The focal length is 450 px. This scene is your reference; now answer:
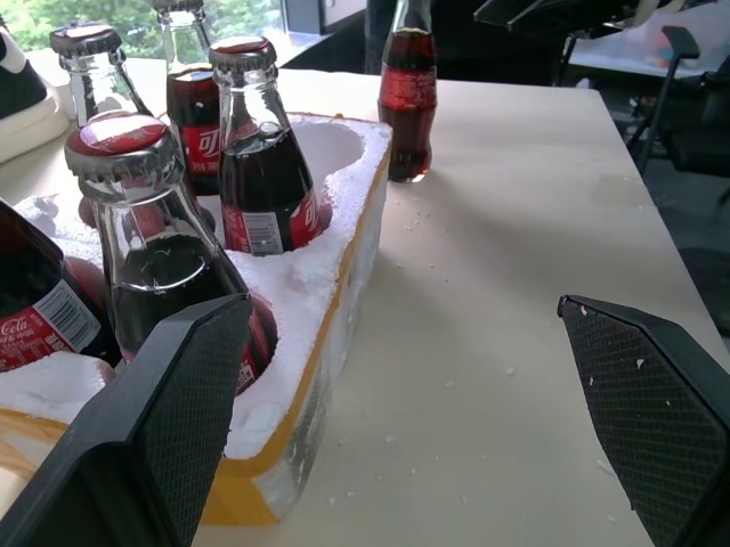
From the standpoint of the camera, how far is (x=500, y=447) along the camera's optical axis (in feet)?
0.785

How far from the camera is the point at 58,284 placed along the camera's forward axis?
0.179m

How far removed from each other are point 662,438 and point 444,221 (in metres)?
0.335

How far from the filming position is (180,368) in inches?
2.66

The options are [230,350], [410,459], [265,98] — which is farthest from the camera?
[410,459]

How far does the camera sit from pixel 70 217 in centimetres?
23.5

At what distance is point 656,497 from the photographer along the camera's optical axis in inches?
2.74

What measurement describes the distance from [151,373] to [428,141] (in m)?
0.405

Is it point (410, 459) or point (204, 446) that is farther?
point (410, 459)

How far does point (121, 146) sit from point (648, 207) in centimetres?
44.3

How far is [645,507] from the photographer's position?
7.2 centimetres

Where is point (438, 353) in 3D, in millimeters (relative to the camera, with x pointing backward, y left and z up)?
(-285, -47, -49)

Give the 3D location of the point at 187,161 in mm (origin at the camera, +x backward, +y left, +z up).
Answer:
(-289, 113, 74)

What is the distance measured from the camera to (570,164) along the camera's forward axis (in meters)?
0.474

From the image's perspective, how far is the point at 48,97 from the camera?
1.639 ft

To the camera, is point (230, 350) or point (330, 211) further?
point (330, 211)

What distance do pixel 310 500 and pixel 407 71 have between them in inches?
13.37

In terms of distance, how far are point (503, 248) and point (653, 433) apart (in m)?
0.306

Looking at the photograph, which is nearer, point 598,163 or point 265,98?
point 265,98

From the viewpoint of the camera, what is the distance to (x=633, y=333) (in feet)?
0.247

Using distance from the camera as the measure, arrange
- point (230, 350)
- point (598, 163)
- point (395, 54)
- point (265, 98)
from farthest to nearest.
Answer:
point (598, 163)
point (395, 54)
point (265, 98)
point (230, 350)

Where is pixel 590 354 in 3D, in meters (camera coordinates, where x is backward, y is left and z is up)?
(-0.090, -0.045, -0.016)

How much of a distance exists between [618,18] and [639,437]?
0.316 meters
